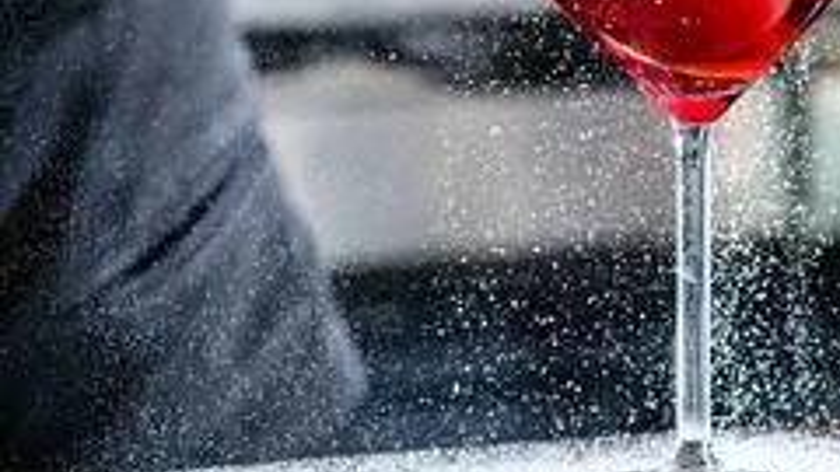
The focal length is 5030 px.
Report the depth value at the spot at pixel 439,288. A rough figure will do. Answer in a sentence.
The range from the camera to the spot at pixel 439,288 is 5 feet.
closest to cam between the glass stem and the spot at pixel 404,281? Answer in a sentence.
For the glass stem versus the spot at pixel 404,281, closer to the camera is the glass stem.
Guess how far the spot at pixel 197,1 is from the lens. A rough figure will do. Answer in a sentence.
Seen from the camera, the spot at pixel 197,1 lies at a depth of 5 feet.
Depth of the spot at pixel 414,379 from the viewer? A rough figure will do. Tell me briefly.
The depth of the spot at pixel 414,379 is 5 feet.
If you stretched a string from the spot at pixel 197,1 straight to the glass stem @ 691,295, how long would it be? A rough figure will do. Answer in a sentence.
From the spot at pixel 197,1 to the glass stem @ 691,295 it is 1 foot.
